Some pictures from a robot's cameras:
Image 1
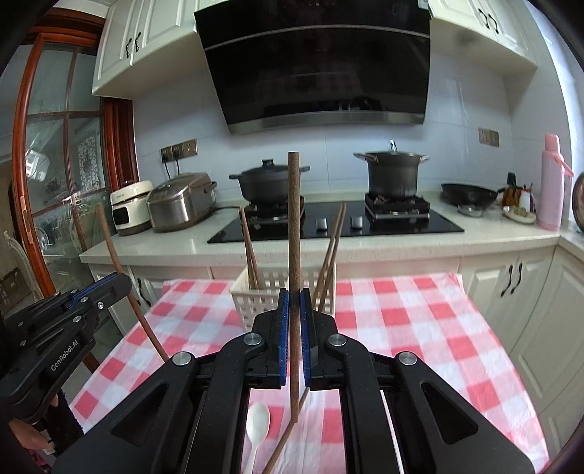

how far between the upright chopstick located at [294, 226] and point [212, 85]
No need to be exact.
In the real scene, the upright chopstick located at [294, 226] and point [212, 85] are separated by 121 cm, point to point.
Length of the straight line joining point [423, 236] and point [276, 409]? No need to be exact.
The real-world distance between point [423, 236] and point [276, 409] is approximately 54 cm.
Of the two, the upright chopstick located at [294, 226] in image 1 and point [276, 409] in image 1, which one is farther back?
Checking the upright chopstick located at [294, 226] in image 1 against point [276, 409] in image 1, the farther from the camera turns out to be point [276, 409] in image 1.
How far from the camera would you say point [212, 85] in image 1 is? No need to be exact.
Seen from the camera, point [212, 85] in image 1 lies at a depth of 91 cm.
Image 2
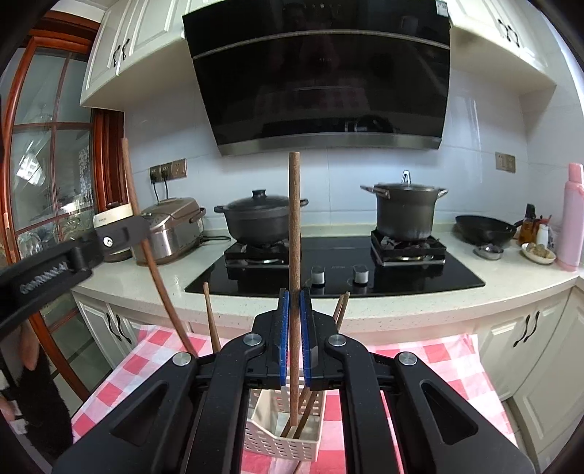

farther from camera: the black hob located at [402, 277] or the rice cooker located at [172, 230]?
Comparing the rice cooker located at [172, 230] and the black hob located at [402, 277], the more distant object is the rice cooker.
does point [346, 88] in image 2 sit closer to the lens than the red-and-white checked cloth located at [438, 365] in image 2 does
No.
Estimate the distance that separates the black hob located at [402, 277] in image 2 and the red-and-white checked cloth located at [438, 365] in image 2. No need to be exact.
distance from the black hob located at [402, 277] in image 2 to the red-and-white checked cloth located at [438, 365] in image 2 is roughly 25 cm
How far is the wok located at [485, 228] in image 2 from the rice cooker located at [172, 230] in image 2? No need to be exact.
The straight-line distance between the wok located at [485, 228] in image 2 and the rice cooker located at [172, 230] in image 2 is 119 cm.
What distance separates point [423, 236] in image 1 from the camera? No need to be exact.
Point [423, 236] in image 1 has a depth from the camera of 54 cm.
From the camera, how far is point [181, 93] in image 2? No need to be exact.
The camera depth at point [181, 93] in image 2 is 85 cm.
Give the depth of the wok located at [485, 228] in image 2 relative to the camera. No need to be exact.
The distance from the camera to the wok located at [485, 228] in image 2 is 64 cm.
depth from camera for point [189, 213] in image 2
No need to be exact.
Point [189, 213] in image 2 sits 81 cm from the camera.
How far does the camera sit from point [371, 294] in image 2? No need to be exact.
Seen from the camera, point [371, 294] in image 2 lies at a depth of 47 cm.
